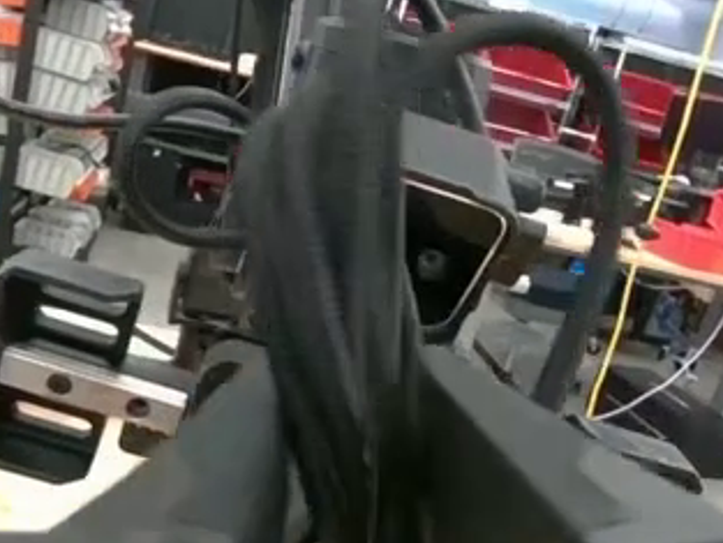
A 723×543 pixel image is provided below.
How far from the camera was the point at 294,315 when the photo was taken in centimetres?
8.7

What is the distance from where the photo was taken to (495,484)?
0.076 metres

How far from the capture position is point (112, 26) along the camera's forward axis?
2530 millimetres

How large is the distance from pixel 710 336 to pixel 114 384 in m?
3.379

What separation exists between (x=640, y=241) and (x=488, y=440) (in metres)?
2.780

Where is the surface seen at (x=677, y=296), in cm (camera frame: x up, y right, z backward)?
(-12.7, 161.7, -407.3)

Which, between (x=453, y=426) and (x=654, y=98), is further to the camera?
(x=654, y=98)

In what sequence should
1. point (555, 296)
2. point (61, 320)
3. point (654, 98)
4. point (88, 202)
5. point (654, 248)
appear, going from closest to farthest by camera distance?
point (61, 320) < point (654, 248) < point (88, 202) < point (555, 296) < point (654, 98)

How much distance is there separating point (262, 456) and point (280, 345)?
1.7cm

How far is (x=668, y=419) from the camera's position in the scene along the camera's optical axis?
2.947m

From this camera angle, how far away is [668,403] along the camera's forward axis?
297.8 cm

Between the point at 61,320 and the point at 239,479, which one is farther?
the point at 61,320

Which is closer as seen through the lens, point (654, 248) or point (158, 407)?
point (158, 407)

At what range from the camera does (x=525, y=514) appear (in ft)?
0.229

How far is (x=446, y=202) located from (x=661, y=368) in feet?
12.793

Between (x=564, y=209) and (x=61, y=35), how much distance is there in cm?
183.2

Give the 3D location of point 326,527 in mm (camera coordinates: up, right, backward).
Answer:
(-33, -5, -98)

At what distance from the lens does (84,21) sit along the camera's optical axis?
2417mm

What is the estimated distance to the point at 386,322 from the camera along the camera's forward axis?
3.57 inches

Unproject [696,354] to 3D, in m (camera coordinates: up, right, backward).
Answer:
(-0.340, 1.369, -3.271)

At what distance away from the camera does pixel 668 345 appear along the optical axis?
4111 mm

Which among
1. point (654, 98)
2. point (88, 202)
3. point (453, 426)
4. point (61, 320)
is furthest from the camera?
point (654, 98)

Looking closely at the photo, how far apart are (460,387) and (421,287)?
10.7cm
